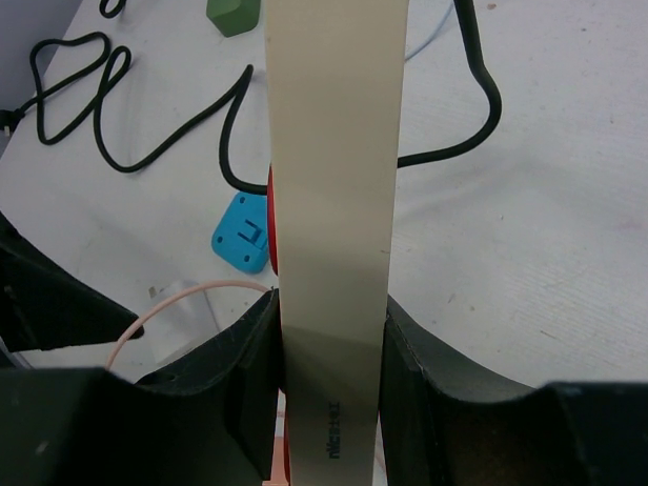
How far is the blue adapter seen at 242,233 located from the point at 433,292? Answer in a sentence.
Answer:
The actual distance between the blue adapter seen at 242,233 and the point at 433,292 is close to 16.6cm.
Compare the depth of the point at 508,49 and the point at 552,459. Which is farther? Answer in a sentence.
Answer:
Depth comparison of the point at 508,49 and the point at 552,459: the farther is the point at 508,49.
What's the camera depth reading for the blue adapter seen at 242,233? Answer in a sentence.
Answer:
The distance between the lens and the blue adapter seen at 242,233 is 35.4cm.
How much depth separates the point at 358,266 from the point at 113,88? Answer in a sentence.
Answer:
The range offset of the point at 113,88 beyond the point at 358,266 is 41.2cm.
